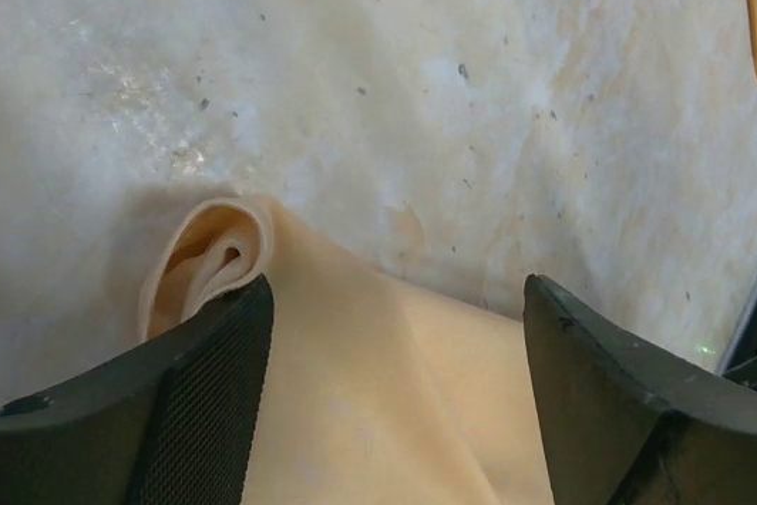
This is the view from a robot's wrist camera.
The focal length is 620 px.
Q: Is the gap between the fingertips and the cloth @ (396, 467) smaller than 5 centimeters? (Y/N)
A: N
